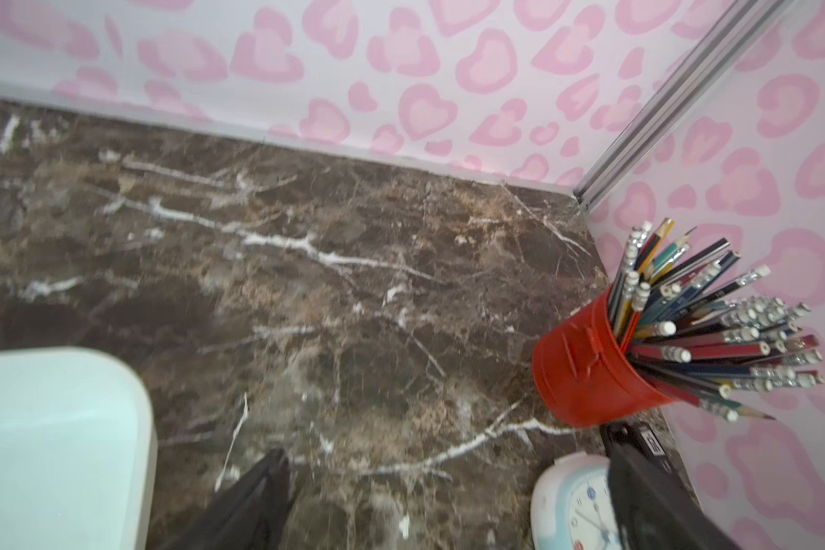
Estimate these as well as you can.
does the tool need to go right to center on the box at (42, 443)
No.
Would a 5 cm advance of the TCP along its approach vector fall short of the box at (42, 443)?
Yes.
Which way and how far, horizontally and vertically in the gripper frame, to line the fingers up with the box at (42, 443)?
24.1 cm to the left, 10.7 cm down.
